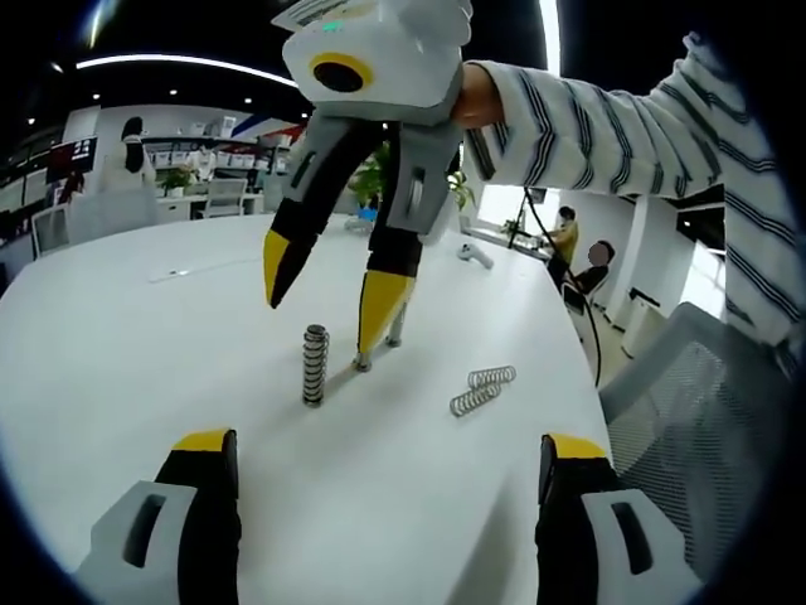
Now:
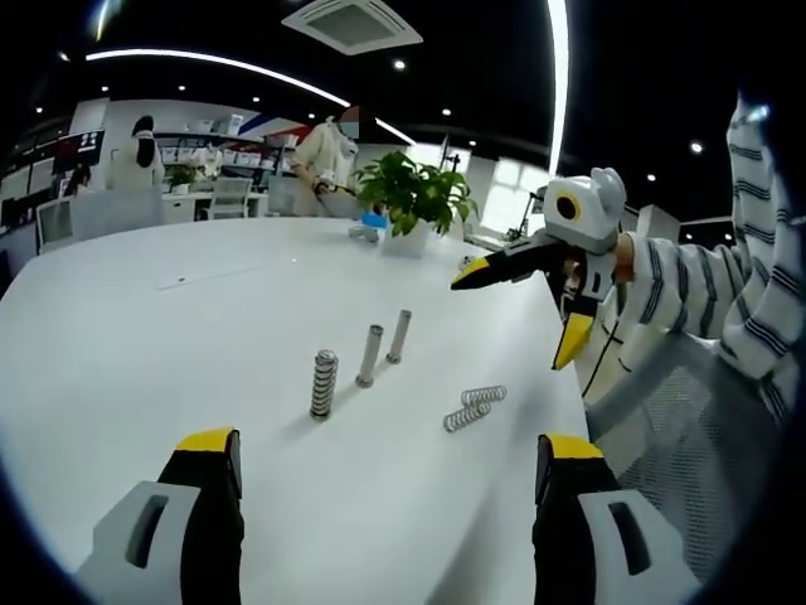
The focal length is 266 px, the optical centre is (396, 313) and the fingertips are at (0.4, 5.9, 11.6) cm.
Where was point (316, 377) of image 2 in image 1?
[306, 357]
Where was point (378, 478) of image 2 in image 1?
[378, 468]
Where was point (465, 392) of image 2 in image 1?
[472, 373]
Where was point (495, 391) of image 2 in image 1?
[504, 372]
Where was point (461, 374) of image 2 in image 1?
[465, 357]
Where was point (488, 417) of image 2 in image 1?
[498, 399]
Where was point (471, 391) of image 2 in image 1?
[478, 372]
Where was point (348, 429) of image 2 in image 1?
[344, 415]
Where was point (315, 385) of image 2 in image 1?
[305, 366]
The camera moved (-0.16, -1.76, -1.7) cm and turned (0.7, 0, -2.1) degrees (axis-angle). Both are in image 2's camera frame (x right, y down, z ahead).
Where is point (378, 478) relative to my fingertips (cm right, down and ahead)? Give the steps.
Match in image 1: (378, 468)
Lens distortion: too large to triangulate
Estimated depth ≈ 15.2 cm
Right of the camera ≈ -1.2 cm
Down from the camera ≈ 10.9 cm
From the fingertips = (right, down, depth) - fingertips = (-1.2, 10.9, 15.2) - (0.4, 5.9, 11.6) = (-1.6, 5.0, 3.6) cm
Between the fingers? no
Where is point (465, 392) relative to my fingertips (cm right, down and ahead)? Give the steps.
Match in image 1: (472, 373)
Lens distortion: too large to triangulate
Estimated depth ≈ 24.9 cm
Right of the camera ≈ 6.8 cm
Down from the camera ≈ 7.8 cm
From the fingertips = (right, down, depth) - fingertips = (6.8, 7.8, 24.9) - (0.4, 5.9, 11.6) = (6.4, 1.9, 13.3) cm
Between the fingers? no
